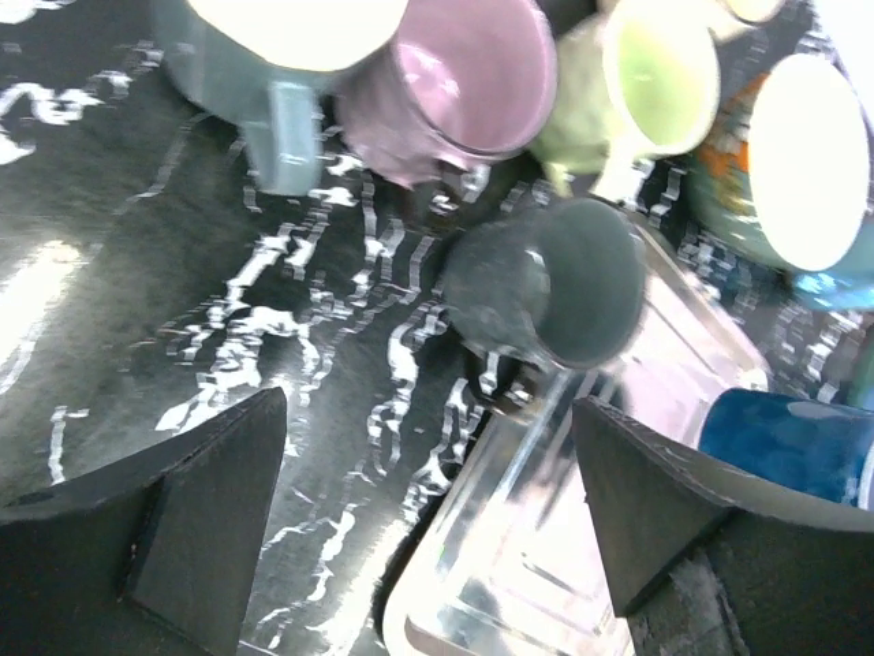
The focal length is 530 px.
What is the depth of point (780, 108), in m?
0.398
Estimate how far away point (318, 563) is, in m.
0.302
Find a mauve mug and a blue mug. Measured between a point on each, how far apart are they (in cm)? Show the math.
Mauve mug: at (456, 94), depth ~ 31.4 cm
Blue mug: at (809, 447), depth ~ 29.0 cm
Gap across the image ~ 28.1 cm
Depth gap = 31.4 - 29.0 = 2.4 cm
Straight-line distance = sqrt(gap across the image**2 + depth gap**2) = sqrt(28.1**2 + 2.4**2) = 28.2 cm
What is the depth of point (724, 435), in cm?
32.5
